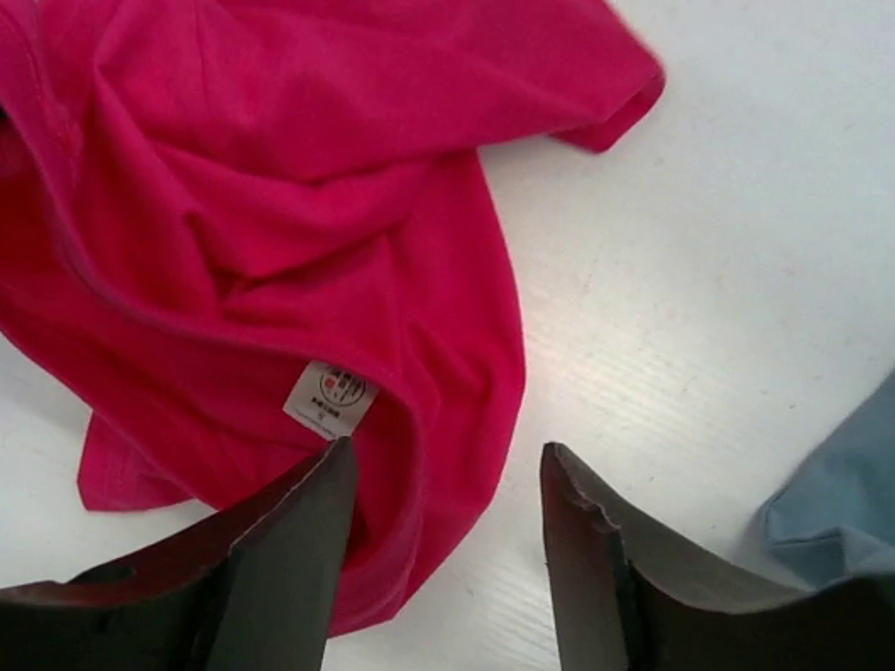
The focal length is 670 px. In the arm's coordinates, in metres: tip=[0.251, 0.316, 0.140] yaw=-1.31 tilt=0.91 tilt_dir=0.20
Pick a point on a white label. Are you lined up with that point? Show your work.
White label: pixel (329, 401)
Where the gripper would land if lowered vertically: (435, 437)
Gap right in the image ≈ -0.037 m
Gap up in the image ≈ 0.012 m
Image right, in the arm's axes = (cos(yaw), sin(yaw)) = (cos(-1.31), sin(-1.31)) = (0.258, -0.966)
Image up, in the arm's axes = (-sin(yaw), cos(yaw)) = (0.966, 0.258)
Move = gap right * image right + gap up * image up = -0.037 * (0.258, -0.966) + 0.012 * (0.966, 0.258) = (0.002, 0.039) m
Goal = tip + move = (0.251, 0.316) + (0.002, 0.039) = (0.253, 0.355) m
Length of the move = sqrt(0.002^2 + 0.039^2) = 0.039 m
Lined up (within 0.02 m)? 0.039 >= 0.02, so no
